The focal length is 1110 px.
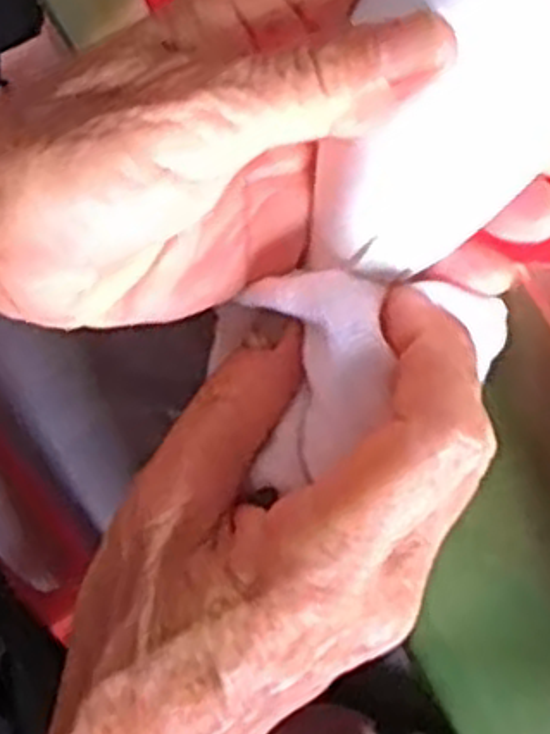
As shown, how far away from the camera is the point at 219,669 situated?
9.52 inches

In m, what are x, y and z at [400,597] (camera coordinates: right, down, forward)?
(0.027, 0.048, 0.250)

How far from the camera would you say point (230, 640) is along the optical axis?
0.240 metres

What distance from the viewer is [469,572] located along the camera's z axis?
15.08 inches

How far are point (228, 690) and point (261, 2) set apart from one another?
0.470 ft

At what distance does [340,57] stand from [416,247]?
53 mm

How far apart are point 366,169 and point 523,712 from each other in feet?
0.727

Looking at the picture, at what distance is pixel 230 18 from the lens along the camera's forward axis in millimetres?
222

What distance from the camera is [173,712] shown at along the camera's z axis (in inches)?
9.77

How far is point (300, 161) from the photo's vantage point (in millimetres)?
250

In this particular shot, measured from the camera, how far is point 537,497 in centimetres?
38.6

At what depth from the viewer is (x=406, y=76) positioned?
0.211m

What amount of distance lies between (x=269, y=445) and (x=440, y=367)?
0.158 ft

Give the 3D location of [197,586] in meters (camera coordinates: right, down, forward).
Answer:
(-0.017, 0.045, 0.242)

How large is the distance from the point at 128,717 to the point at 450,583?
15.9cm

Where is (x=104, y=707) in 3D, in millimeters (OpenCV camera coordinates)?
(-37, 72, 251)

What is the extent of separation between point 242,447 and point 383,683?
1.857ft

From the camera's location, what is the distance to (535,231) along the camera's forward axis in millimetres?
252
